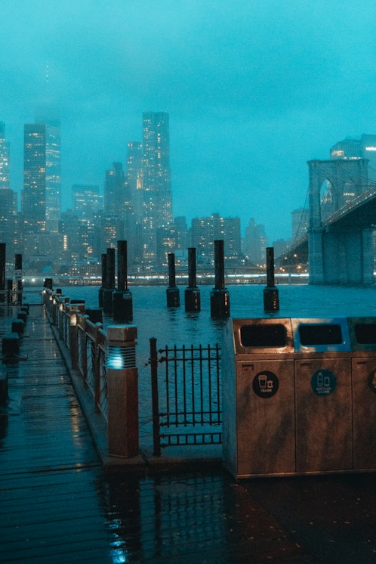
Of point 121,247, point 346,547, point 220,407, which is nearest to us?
point 346,547

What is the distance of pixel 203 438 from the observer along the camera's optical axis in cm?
943

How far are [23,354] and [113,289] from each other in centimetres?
5280

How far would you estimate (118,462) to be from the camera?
682cm

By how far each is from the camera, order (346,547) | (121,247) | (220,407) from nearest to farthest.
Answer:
(346,547)
(220,407)
(121,247)

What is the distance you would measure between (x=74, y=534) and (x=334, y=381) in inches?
108

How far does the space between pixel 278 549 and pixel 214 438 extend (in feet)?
18.8

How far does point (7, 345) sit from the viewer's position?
15.3 metres

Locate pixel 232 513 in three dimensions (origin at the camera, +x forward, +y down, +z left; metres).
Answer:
(5.60, 1.76, -0.33)

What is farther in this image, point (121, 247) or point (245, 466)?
point (121, 247)

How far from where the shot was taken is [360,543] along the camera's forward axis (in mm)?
4996

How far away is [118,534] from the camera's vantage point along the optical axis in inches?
201

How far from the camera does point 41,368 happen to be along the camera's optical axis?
14733mm

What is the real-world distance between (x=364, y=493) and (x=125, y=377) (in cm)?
232

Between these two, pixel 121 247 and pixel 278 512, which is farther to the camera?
pixel 121 247

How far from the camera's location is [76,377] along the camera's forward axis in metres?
12.7

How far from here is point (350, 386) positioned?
6631mm

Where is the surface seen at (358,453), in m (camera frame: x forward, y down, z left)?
(6.69, 1.55, -1.54)

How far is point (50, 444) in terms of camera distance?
796cm

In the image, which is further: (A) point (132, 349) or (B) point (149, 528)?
(A) point (132, 349)

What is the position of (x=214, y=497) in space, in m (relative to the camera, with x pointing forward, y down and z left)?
(6.03, 1.77, -0.21)

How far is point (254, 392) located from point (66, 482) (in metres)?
1.89

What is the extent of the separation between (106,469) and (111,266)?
61312 mm
